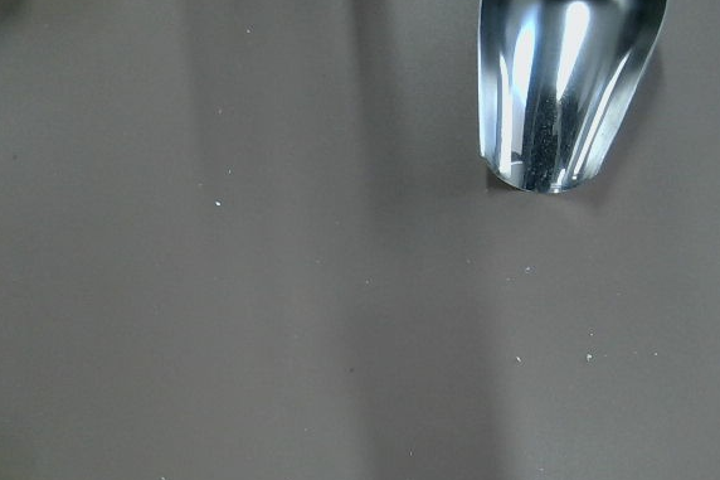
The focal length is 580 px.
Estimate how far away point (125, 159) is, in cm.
42.0
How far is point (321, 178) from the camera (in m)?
0.385
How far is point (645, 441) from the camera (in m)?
0.338
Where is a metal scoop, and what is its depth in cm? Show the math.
Location: (564, 47)
Edges: (480, 88), (636, 88)
Size in pixels = 636 - 480 = 156 px
Actual size ≈ 8.4 cm
Distance = focal length · actual size / size in pixels = 580 · 8.4 / 156 = 31.2 cm
